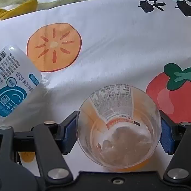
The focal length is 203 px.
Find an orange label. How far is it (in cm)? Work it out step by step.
Pixel: (125, 121)
Opposite edges: (106, 125), (131, 117)
Apparent size = sqrt((131 - 106)^2 + (125 - 117)^2) = 26 px
True size: about 1.6 cm
Distance from the camera = focal length * true size / apparent size = 203 * 1.6 / 26 = 12.5 cm
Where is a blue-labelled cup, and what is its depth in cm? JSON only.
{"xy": [8, 81], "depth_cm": 18.5}
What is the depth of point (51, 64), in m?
0.258
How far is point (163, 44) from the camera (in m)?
0.275
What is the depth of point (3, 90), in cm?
18.3
